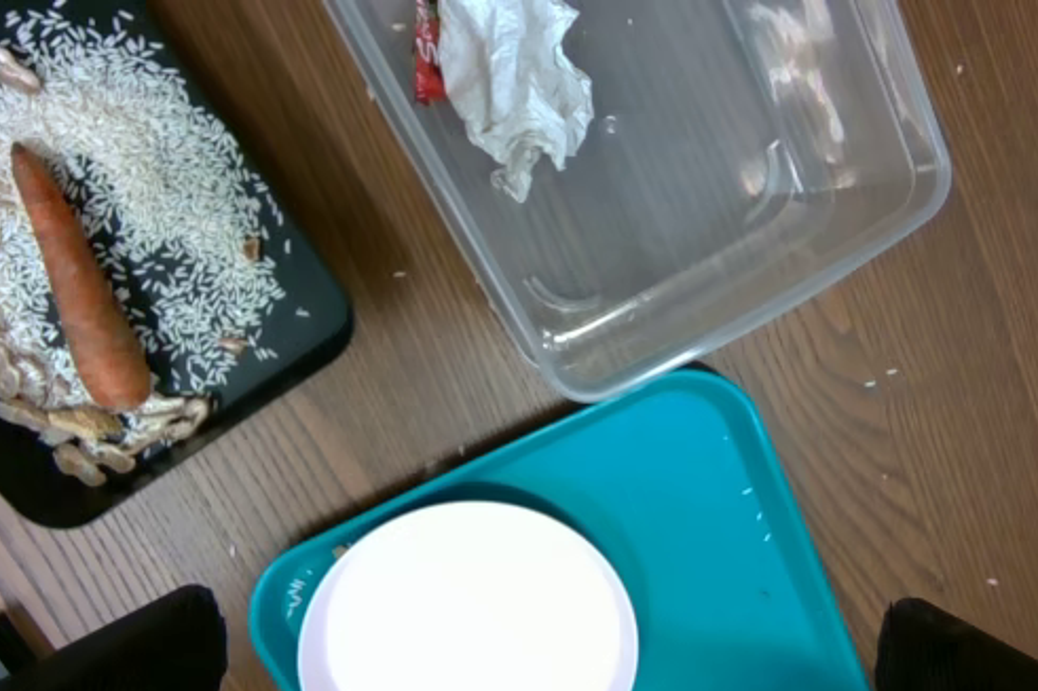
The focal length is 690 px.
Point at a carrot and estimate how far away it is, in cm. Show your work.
Pixel: (102, 341)
Edges: (25, 149), (129, 408)
Span in the image = √((129 − 25)² + (408 − 149)²) = 279 px
Actual span ≈ 12.6 cm
Distance = focal length × actual span / span in the image = 690 × 12.6 / 279 = 31.2 cm
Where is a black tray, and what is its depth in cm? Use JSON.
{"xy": [47, 495], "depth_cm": 33.6}
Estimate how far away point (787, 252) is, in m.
0.370
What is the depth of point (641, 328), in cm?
37.0
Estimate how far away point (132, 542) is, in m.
0.360
